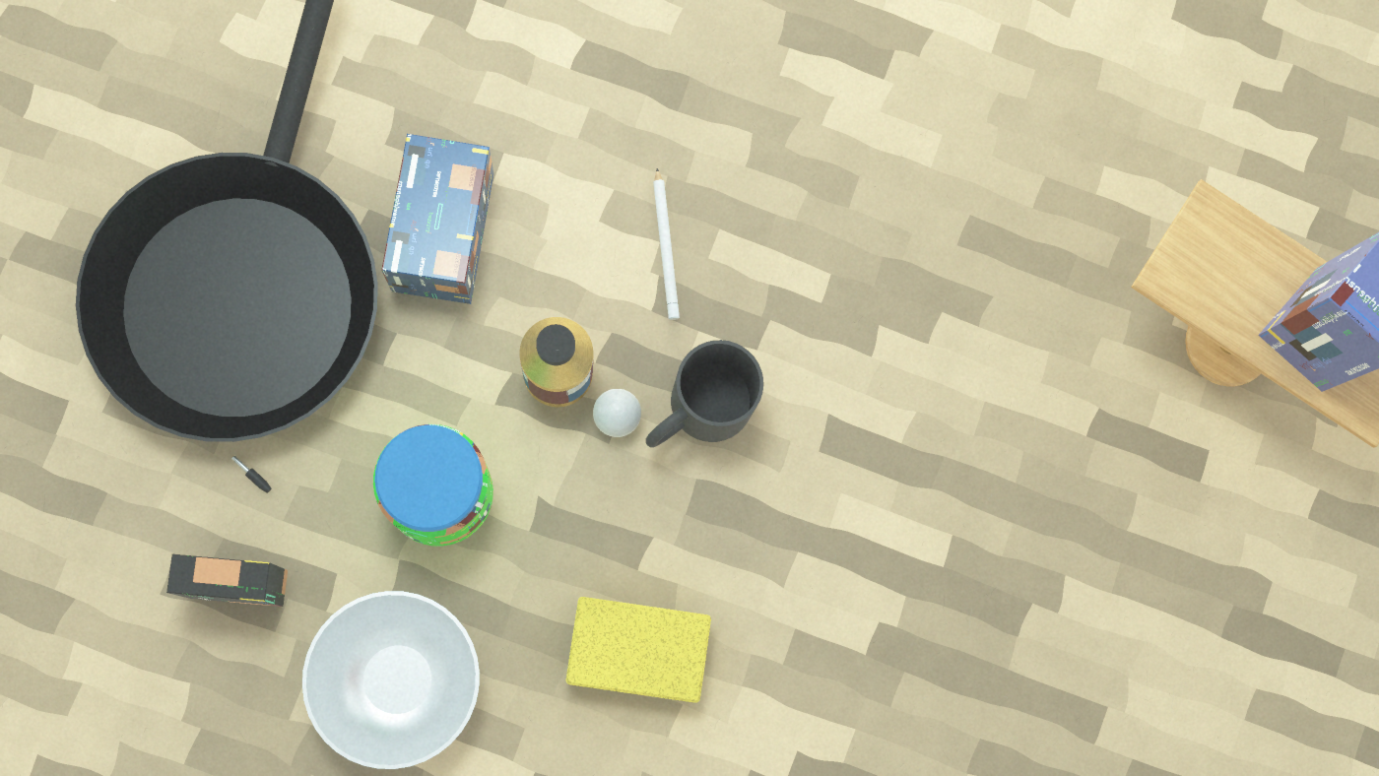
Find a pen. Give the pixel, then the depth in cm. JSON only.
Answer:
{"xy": [666, 247], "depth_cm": 142.8}

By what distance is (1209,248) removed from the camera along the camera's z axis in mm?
1331

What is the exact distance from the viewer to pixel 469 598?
1.375 meters

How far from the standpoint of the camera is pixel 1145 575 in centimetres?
141.3

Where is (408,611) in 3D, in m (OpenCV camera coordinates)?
(-0.224, 0.178, 1.347)

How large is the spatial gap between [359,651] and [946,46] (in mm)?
720

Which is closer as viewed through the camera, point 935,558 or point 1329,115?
point 935,558

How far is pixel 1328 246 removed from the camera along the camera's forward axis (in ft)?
4.839

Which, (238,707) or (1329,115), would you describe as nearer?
(238,707)

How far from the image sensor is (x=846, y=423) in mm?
1420

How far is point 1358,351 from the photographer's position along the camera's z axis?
1223mm

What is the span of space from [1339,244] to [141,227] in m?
1.023

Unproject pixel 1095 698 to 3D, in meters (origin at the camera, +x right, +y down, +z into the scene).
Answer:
(0.335, 0.256, 1.392)

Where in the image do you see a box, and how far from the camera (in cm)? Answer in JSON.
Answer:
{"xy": [227, 580], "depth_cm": 128.6}

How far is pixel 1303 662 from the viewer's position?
1408mm

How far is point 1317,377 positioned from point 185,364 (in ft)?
2.961

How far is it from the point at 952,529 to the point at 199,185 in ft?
2.254

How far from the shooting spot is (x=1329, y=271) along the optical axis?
127.5 centimetres
